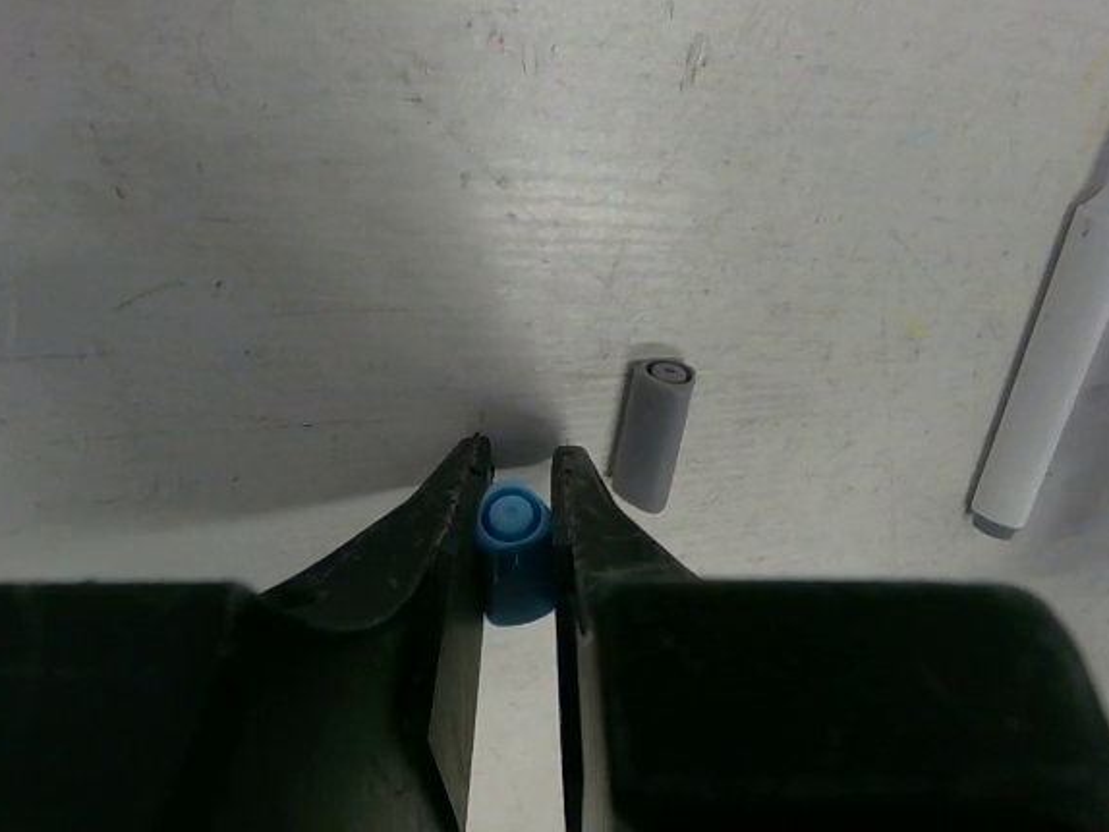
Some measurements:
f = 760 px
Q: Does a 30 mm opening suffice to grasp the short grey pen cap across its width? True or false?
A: true
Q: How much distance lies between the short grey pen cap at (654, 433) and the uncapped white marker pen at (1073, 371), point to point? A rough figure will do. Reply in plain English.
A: It comes to 103 mm.
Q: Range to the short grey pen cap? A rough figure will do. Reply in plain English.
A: I'd say 150 mm.
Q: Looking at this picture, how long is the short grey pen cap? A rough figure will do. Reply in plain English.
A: 31 mm, roughly.
